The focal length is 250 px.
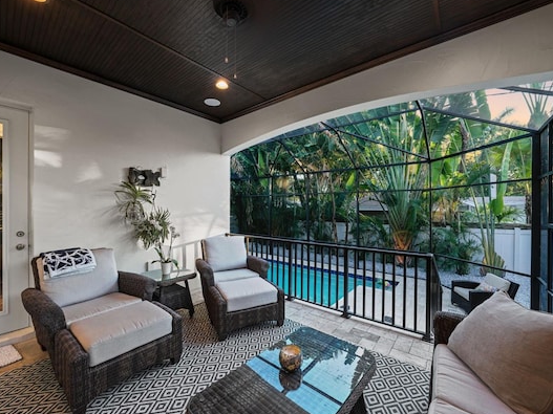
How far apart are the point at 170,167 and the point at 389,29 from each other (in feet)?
10.8

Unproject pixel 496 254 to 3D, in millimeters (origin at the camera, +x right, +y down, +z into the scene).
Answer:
(3404, 730, 3940)

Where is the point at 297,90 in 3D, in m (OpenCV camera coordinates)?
(0.28, -1.60, 3.41)

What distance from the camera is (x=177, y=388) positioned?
6.49ft

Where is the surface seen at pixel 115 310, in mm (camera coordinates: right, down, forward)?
(-1436, 927, 2174)

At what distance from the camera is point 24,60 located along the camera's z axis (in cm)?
259

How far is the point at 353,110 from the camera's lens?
3.05 m

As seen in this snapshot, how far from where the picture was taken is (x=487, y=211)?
13.9ft

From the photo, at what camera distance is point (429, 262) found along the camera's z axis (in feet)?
8.96

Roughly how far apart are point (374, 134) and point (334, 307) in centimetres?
383

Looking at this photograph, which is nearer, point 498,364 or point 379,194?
point 498,364

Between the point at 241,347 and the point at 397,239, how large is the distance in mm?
4478

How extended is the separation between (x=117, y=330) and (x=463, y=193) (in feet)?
18.1

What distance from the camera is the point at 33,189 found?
2.63m

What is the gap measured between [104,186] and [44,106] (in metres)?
1.04

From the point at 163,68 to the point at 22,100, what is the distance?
1.50 m

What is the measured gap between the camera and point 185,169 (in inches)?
160

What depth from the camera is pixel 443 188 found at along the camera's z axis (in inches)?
186

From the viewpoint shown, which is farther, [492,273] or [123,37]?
[492,273]

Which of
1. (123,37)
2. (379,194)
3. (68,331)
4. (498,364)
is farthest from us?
(379,194)

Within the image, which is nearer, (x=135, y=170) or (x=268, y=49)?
(x=268, y=49)

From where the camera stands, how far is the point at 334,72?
3.00m

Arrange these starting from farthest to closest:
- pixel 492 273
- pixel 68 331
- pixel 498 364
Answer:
pixel 492 273, pixel 68 331, pixel 498 364
